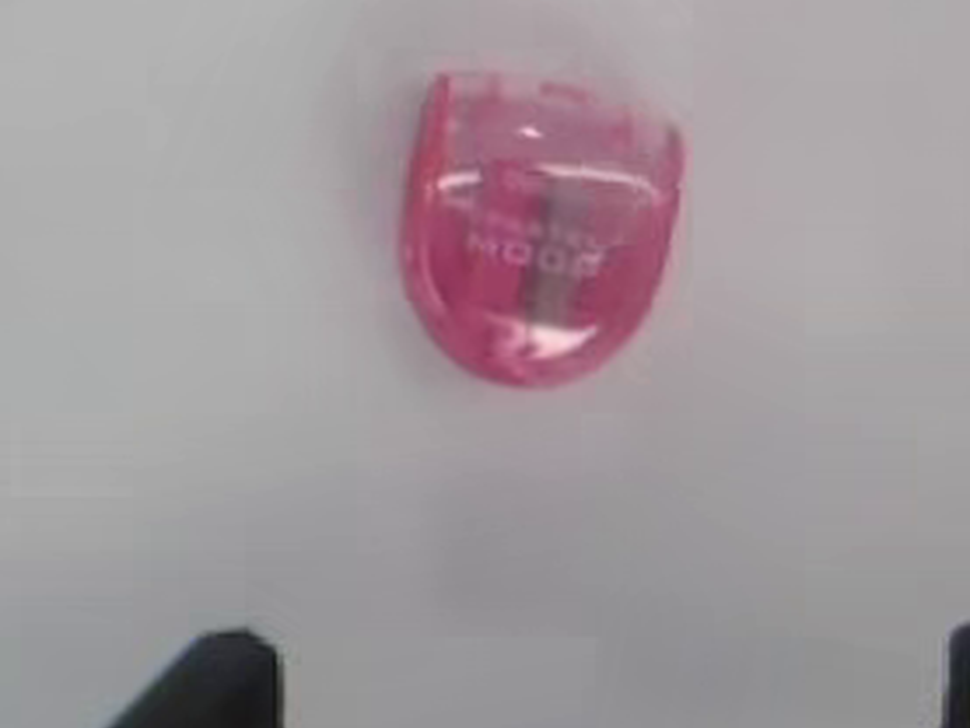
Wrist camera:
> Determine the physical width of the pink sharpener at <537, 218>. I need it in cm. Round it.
Around 4cm.
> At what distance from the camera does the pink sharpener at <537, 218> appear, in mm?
Around 225mm.
